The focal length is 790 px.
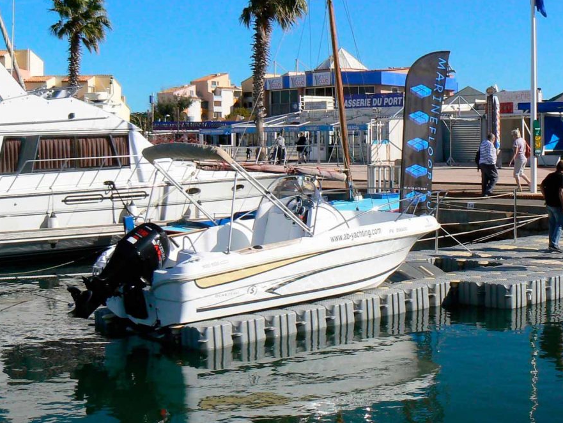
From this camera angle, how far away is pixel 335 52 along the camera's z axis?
21415 millimetres

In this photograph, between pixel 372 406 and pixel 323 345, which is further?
pixel 323 345

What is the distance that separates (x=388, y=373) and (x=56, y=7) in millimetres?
25127

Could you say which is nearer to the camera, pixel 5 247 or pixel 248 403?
pixel 248 403

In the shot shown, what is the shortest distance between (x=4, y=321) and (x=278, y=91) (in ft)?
154

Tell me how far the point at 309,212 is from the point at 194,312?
92.8 inches

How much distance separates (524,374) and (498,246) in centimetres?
666

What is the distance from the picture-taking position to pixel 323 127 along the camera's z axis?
116 feet

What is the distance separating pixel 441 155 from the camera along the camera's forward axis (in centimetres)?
3807

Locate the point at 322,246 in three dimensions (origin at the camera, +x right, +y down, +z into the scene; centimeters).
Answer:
(56, 48, 1085)

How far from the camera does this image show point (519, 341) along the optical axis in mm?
10532

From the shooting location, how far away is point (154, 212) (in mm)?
16417

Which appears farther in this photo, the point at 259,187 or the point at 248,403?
the point at 259,187

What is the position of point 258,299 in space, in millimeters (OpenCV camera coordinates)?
(-306, 1164, 10494)

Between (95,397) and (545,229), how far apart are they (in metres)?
12.5

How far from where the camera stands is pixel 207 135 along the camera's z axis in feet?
192

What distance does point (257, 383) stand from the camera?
8966 millimetres

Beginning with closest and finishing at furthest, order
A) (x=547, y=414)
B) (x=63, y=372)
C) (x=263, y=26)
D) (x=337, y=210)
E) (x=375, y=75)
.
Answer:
1. (x=547, y=414)
2. (x=63, y=372)
3. (x=337, y=210)
4. (x=263, y=26)
5. (x=375, y=75)

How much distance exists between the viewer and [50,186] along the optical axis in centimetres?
1583

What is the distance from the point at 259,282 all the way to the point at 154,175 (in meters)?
7.09

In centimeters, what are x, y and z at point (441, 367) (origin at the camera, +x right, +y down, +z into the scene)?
(193, 187, 950)

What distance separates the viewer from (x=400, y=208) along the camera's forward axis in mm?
14658

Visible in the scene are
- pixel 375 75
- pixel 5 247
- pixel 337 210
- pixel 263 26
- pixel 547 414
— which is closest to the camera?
pixel 547 414
